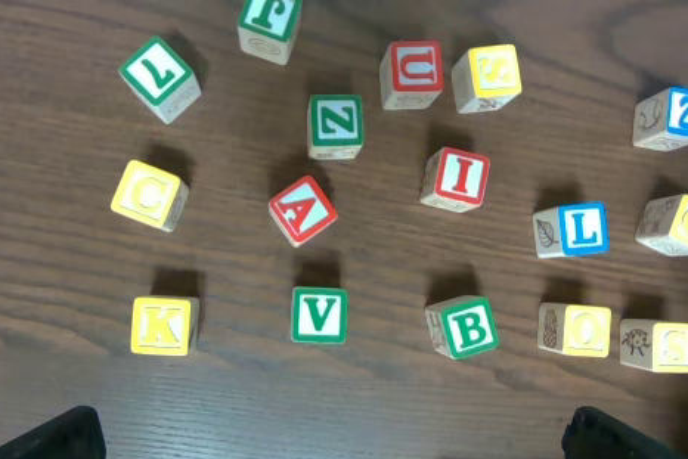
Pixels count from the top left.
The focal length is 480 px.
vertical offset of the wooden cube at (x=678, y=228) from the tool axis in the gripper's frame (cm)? Down: 3.6 centimeters
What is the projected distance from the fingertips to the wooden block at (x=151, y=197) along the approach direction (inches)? 7.0 inches
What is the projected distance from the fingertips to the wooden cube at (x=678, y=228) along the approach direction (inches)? 8.0 inches
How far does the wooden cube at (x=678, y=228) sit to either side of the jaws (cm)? Right: 21.6 centimeters
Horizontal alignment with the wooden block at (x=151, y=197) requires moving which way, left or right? Left
